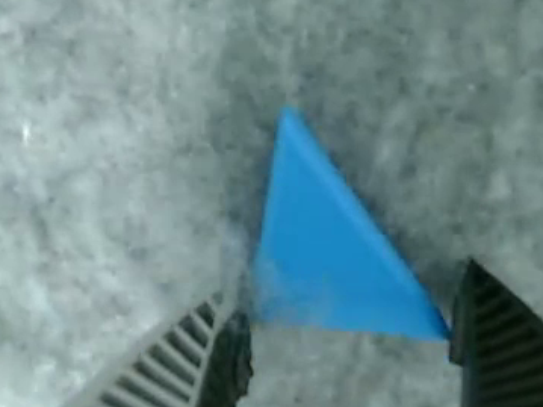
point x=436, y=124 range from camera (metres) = 0.109
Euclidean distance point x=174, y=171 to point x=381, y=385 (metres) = 0.057
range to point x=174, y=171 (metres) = 0.111
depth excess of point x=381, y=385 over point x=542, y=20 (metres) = 0.027
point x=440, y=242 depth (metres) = 0.117
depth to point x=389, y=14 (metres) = 0.102
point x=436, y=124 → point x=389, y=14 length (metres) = 0.019
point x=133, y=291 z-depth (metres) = 0.120
